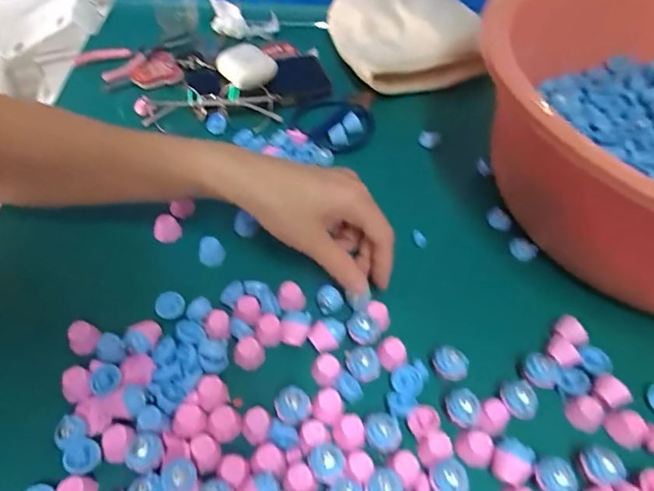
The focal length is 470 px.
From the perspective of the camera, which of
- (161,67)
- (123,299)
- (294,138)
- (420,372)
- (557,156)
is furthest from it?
(161,67)

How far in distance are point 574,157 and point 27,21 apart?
2.794 feet

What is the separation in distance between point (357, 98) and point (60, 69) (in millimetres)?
495

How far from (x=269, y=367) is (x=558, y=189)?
0.217m

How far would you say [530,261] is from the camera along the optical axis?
1.264ft

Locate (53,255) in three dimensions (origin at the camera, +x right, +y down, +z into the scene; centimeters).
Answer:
(-21.6, 0.8, 36.3)

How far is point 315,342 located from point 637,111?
40.4cm

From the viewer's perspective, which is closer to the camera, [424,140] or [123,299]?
[123,299]

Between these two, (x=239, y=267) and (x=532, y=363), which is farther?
(x=239, y=267)

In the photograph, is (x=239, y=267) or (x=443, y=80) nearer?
(x=239, y=267)

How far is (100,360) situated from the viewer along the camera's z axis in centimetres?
29.7

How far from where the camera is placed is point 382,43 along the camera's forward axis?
51.4cm

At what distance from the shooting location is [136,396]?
27.5cm

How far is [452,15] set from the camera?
544 millimetres

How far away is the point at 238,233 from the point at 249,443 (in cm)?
16.7

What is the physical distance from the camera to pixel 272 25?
0.571m

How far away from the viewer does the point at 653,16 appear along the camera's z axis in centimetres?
49.6

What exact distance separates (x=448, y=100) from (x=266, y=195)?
297mm

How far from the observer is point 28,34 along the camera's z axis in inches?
30.11

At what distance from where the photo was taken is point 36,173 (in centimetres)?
31.3

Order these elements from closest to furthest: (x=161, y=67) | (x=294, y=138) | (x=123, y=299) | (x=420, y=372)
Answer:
(x=420, y=372), (x=123, y=299), (x=294, y=138), (x=161, y=67)

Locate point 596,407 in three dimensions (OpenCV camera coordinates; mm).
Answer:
(170, 103, 298)

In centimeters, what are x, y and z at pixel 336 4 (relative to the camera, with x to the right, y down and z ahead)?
(1.0, -26.9, 54.2)
